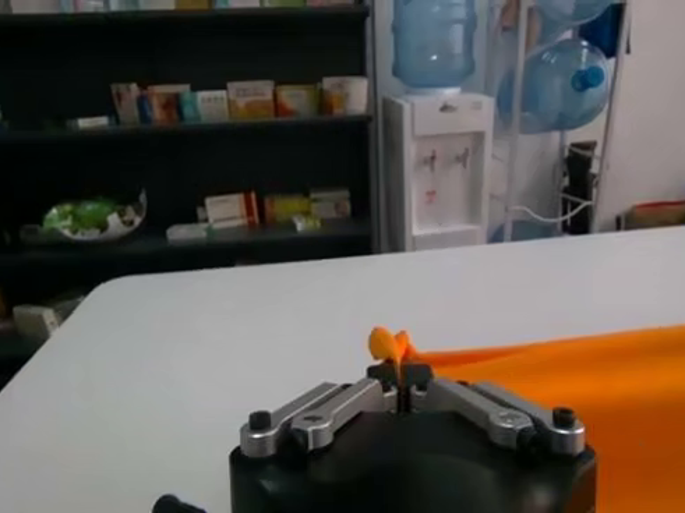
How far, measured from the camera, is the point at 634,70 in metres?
1.721

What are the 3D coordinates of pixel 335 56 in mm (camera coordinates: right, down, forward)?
(-22, -691, 1603)

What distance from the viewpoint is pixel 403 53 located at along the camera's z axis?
55.17 inches

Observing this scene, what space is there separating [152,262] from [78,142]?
19.22 inches

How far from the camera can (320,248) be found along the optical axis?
71.66 inches

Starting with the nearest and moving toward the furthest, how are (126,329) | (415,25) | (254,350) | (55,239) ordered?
(254,350)
(126,329)
(415,25)
(55,239)

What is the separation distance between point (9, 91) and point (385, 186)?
1.288 meters

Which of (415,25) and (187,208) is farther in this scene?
(187,208)

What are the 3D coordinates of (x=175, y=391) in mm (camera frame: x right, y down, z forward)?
(-120, 97, 338)

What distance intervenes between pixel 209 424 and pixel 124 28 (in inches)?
61.53

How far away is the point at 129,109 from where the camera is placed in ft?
5.188

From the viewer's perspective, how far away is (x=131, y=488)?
262mm

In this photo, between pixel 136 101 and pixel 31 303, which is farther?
pixel 31 303

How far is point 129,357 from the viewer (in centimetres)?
38.2

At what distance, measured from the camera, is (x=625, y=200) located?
194.4 cm

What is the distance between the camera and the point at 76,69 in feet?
5.150

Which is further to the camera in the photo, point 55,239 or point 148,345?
point 55,239

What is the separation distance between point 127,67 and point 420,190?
1054 mm

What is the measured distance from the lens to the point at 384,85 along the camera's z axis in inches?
61.46

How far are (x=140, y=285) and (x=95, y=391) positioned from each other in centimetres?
17.7

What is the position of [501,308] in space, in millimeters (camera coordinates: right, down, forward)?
(145, 47, 408)

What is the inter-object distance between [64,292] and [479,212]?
158.6 cm

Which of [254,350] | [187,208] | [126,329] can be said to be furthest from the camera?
[187,208]
